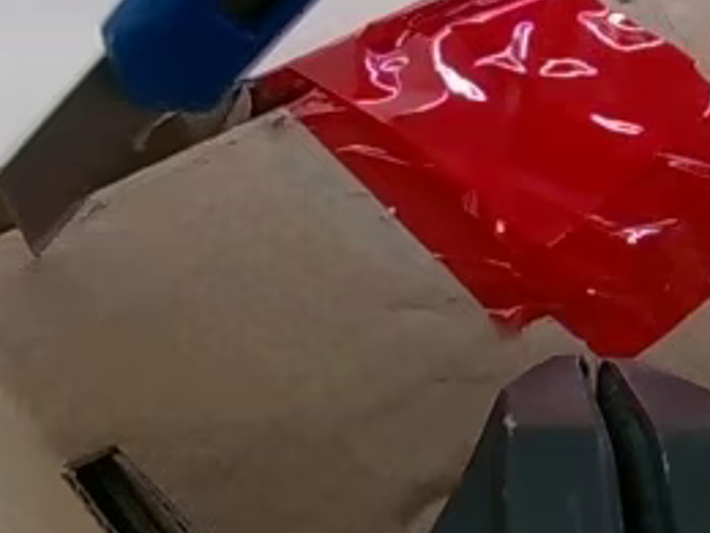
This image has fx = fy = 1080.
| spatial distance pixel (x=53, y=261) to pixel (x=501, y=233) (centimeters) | 4.6 |
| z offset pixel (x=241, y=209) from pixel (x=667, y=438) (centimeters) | 3.5 |
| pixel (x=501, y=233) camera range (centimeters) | 11.8 |
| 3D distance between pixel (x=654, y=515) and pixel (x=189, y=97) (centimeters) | 6.2 |
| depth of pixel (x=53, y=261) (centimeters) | 11.2 |
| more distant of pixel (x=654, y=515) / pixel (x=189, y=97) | pixel (x=189, y=97) |
